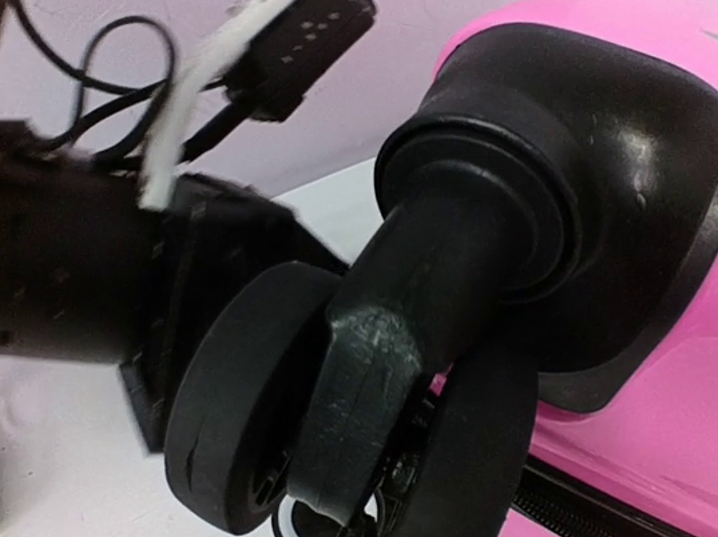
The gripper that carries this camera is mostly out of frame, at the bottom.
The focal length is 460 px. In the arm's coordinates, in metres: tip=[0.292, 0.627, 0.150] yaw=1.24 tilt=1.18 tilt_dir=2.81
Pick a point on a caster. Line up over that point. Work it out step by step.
Caster: at (244, 405)
Going straight down, the gripper lands at: (410, 528)
Offset right in the picture ≈ -0.024 m
Offset up in the picture ≈ 0.006 m
Picture right, in the arm's axes = (cos(yaw), sin(yaw)) = (cos(1.24), sin(1.24)) = (0.325, 0.946)
Picture up, in the arm's axes = (-sin(yaw), cos(yaw)) = (-0.946, 0.325)
Move = offset right * picture right + offset up * picture up = -0.024 * (0.325, 0.946) + 0.006 * (-0.946, 0.325) = (-0.013, -0.021) m
Target = tip + move = (0.292, 0.627) + (-0.013, -0.021) = (0.279, 0.606) m
Length of the move = sqrt((-0.013)^2 + (-0.021)^2) = 0.025 m
Lined up before moving (within 0.02 m)? 0.025 >= 0.02, so no
